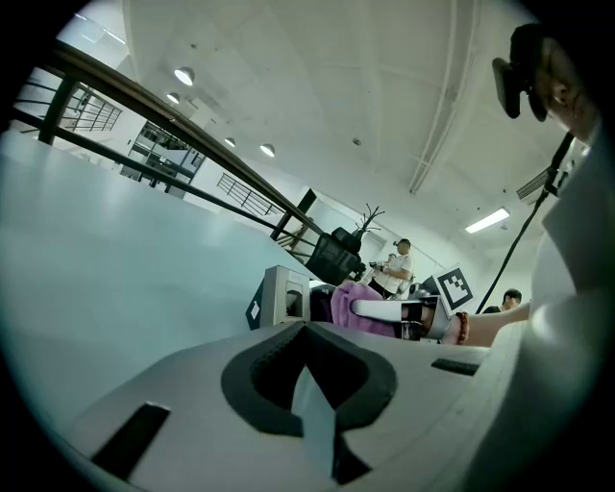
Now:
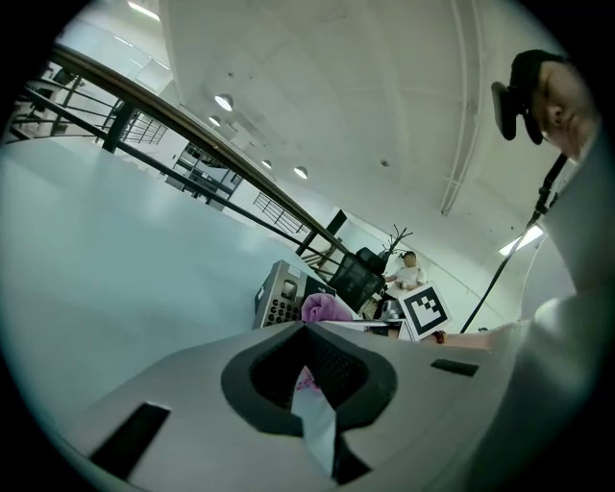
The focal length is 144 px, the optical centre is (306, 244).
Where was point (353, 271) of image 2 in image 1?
[326, 250]
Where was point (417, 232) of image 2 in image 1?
[388, 210]
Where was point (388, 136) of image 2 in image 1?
[361, 115]
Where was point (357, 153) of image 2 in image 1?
[328, 130]
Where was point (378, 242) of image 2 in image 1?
[349, 221]
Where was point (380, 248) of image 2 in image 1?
[353, 227]
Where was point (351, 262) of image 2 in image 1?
[325, 242]
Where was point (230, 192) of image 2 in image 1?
[191, 175]
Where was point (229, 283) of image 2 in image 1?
[207, 302]
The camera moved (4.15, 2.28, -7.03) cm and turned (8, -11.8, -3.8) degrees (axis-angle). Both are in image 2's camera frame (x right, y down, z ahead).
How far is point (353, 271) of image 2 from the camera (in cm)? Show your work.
Match in image 1: (326, 250)
Lens distortion: small
Without the rotation = (326, 250) rotated by (-8, 11.8, 3.8) degrees = (357, 274)
Shift in x = 357 - 353 = 4 px, too small to triangulate
Depth ~ 148.5 cm
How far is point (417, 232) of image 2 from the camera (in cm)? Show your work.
Match in image 1: (388, 210)
Lens distortion: too large to triangulate
Depth ~ 313.9 cm
